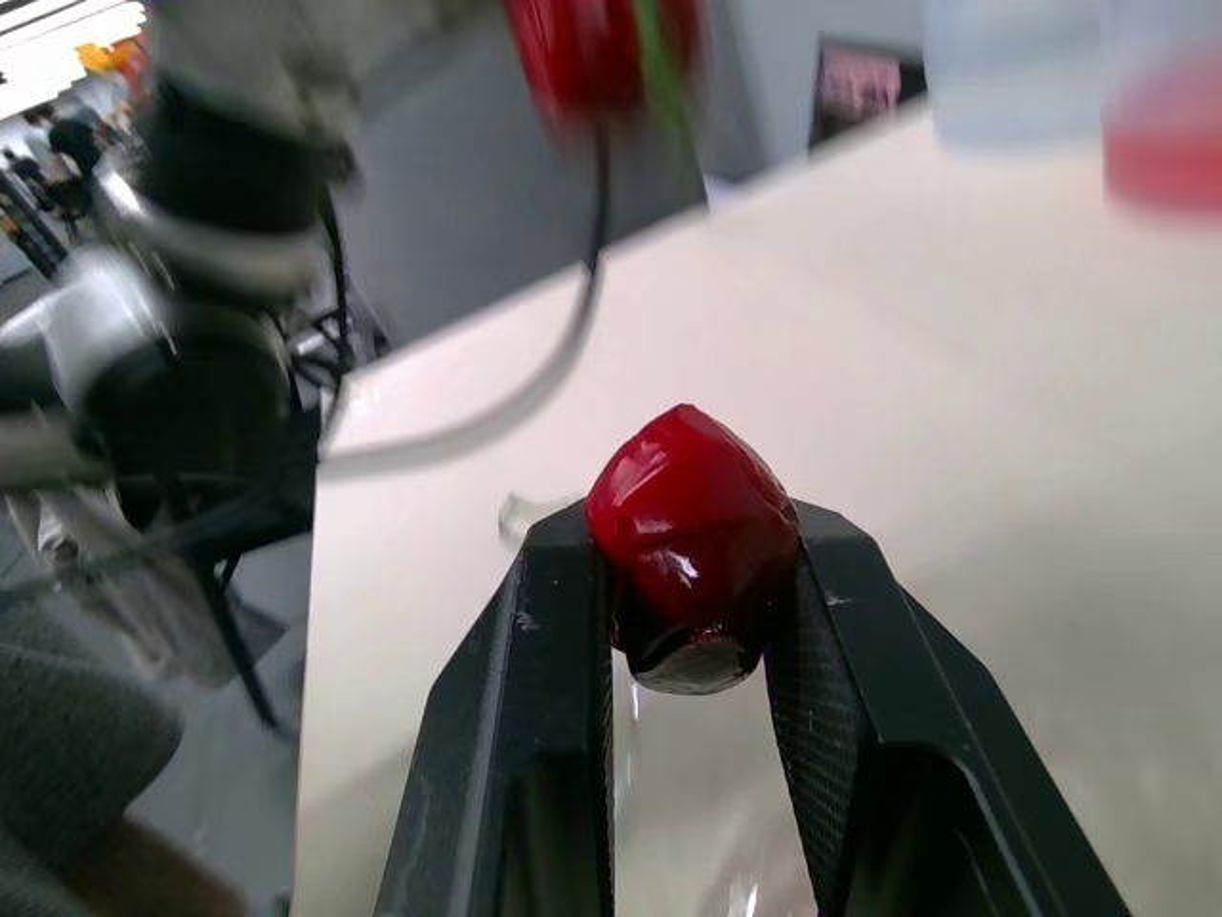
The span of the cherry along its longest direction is three centimetres.
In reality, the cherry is two centimetres wide.
